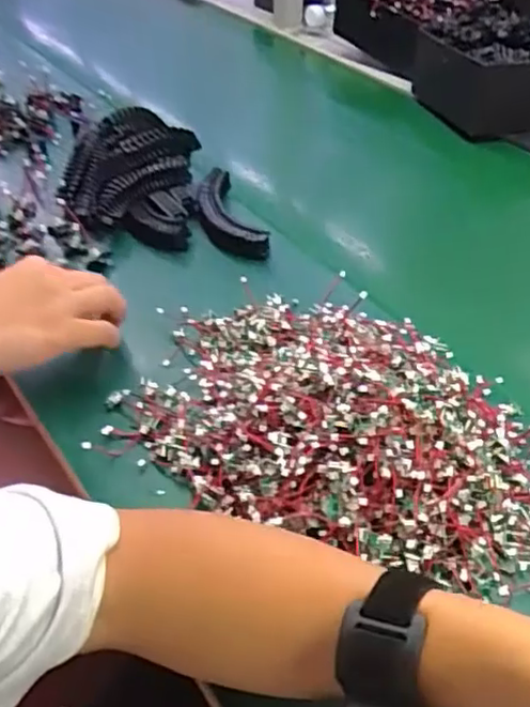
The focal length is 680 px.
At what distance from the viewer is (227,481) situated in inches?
17.82

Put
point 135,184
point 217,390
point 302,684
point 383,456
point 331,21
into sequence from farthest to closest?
1. point 331,21
2. point 135,184
3. point 217,390
4. point 383,456
5. point 302,684

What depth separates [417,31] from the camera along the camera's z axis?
956 millimetres

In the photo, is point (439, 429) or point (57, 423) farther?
point (57, 423)

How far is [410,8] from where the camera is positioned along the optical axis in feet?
3.468

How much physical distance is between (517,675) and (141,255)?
1.794 ft

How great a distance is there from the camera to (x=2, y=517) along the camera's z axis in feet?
1.047

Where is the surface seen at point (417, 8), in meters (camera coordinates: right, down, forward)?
(0.230, -0.516, 1.051)

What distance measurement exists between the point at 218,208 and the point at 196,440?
12.44 inches

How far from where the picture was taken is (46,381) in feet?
1.829

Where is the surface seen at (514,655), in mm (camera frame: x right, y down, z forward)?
(92, 111, 242)

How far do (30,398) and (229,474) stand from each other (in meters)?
0.187

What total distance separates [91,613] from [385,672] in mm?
140

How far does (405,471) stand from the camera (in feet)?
1.347

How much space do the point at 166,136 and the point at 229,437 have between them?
1.381 feet

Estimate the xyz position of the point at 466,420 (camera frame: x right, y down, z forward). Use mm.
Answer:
(136, 46, 454)

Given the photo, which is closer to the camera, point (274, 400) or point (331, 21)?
point (274, 400)

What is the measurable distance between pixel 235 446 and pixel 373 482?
0.095 meters

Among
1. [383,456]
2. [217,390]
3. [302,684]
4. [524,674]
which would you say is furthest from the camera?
[217,390]

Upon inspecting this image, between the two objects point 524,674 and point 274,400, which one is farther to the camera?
point 274,400

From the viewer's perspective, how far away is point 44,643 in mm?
309

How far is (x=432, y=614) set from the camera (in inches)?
10.45

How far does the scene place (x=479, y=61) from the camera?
897 mm
